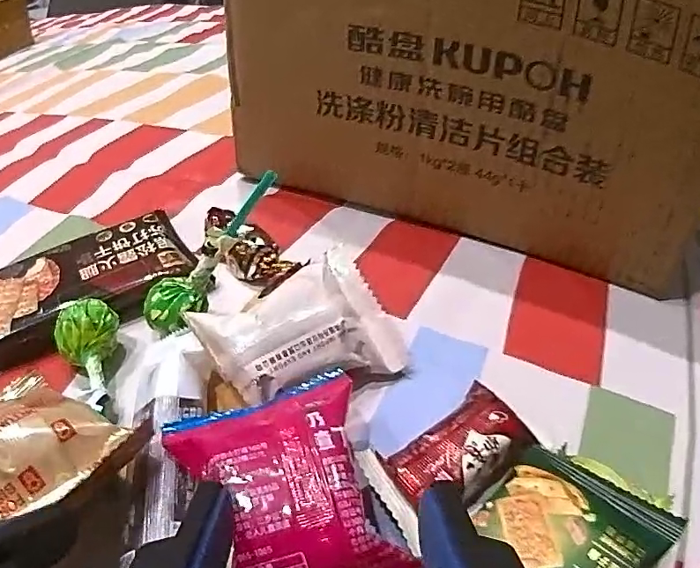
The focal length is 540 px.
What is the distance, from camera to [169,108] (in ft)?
1.307

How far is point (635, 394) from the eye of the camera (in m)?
0.187

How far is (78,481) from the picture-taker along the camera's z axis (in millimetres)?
119

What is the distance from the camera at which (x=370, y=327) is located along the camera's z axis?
0.616 ft

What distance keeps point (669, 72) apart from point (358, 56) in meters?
0.129

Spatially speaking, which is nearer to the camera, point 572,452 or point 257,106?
point 572,452

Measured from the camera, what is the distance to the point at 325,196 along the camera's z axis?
28.6cm

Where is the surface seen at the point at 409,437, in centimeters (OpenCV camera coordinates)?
(2.0, 5.0, 17.2)

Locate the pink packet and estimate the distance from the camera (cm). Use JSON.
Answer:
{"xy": [308, 518], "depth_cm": 11.9}

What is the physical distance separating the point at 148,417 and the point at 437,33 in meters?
0.179

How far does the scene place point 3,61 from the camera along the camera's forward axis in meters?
0.622

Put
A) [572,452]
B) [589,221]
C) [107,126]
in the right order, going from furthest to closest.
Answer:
[107,126] → [589,221] → [572,452]

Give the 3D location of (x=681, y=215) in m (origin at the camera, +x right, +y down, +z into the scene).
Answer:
(0.140, -0.033, 0.199)

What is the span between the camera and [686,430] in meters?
0.173

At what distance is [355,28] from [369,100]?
0.035m

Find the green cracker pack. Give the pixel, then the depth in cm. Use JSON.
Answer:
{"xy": [539, 551], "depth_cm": 11.9}

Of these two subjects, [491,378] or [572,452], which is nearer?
[572,452]

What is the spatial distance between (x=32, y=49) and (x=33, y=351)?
0.695 metres

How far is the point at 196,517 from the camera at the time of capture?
0.318 feet
